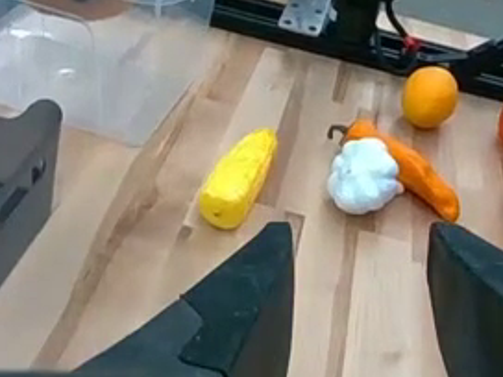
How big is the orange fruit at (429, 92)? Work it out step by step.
Real size ≈ 6.2 cm
Edge pixels: (429, 67), (429, 128)
Size in pixels = 128 − 67 = 61 px
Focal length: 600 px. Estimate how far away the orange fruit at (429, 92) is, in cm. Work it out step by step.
Depth = focal length × real size ÷ size in pixels = 600 × 6.2 ÷ 61 = 61.0 cm
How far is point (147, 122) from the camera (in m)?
0.499
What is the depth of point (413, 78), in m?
0.615
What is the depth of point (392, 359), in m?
0.386
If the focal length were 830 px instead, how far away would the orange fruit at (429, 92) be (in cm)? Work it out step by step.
Depth = focal length × real size ÷ size in pixels = 830 × 6.2 ÷ 61 = 84.4 cm
